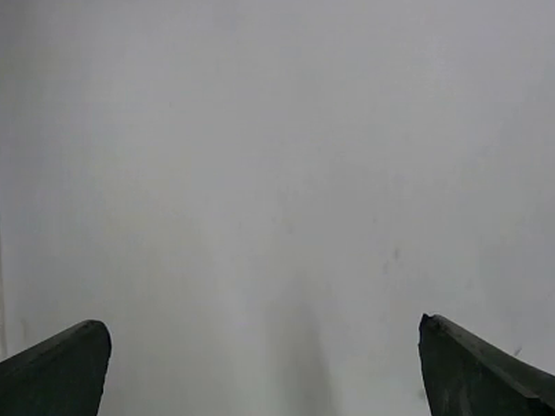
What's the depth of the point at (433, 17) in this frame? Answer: approx. 32.9 centimetres
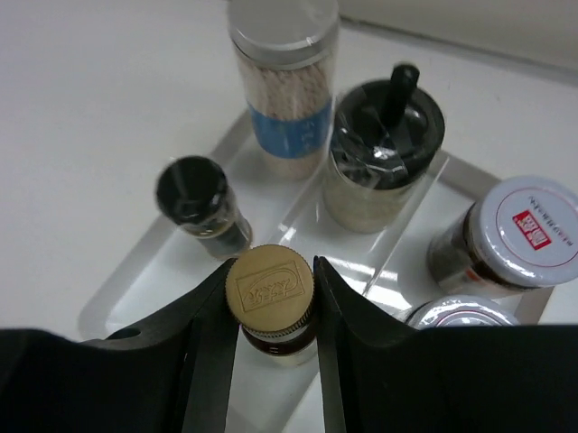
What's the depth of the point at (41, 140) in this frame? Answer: approx. 33.7 centimetres
